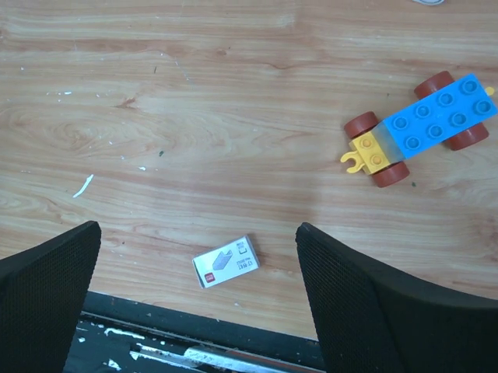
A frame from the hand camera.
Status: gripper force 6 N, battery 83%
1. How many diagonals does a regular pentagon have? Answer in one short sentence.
A regular pentagon has five diagonals.
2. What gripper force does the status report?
6 N
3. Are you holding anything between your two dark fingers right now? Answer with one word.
No
4. Is the white box at (226, 261) on the left or right of the gripper as seen in the photo? Return JSON.
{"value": "right"}
5. how far is the white box at (226, 261) in front of gripper along the direction its pointing
(Unit: centimetres) Round it. Return JSON.
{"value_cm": 6}
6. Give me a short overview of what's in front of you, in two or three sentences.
I'm looking down at a wood-grain surface with a few scuffs and specks on it. A toy vehicle made of blue and yellow studded bricks with brownish-red wheels is at the upper right, and a small white box with printing lies near the bottom. My two dark gripper fingers reach in from the lower corners, with a black strip along the bottom edge.
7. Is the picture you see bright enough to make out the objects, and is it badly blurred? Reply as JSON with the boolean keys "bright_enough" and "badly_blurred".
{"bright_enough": true, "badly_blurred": false}
